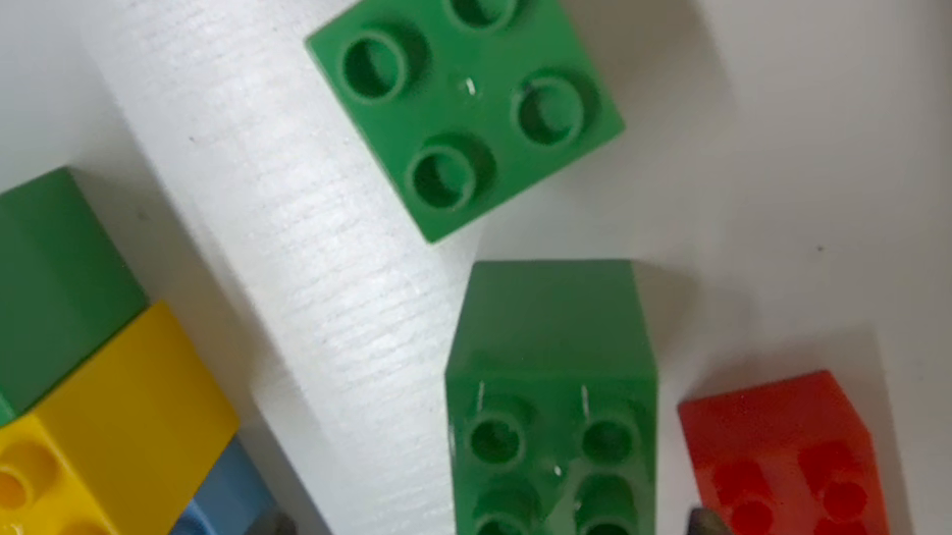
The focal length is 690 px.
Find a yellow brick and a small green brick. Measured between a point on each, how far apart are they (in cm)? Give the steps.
Yellow brick: pixel (53, 503), depth: about 11.5 cm
Small green brick: pixel (548, 376), depth: about 10.3 cm
Offset across the image: about 8.5 cm
Depth offset = 11.5 - 10.3 = 1.2 cm
Total distance = sqrt(offset across the image^2 + depth offset^2) = sqrt(8.5^2 + 1.2^2) = 8.6 cm
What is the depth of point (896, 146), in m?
0.126
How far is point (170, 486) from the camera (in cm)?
12.7
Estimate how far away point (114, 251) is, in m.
0.140
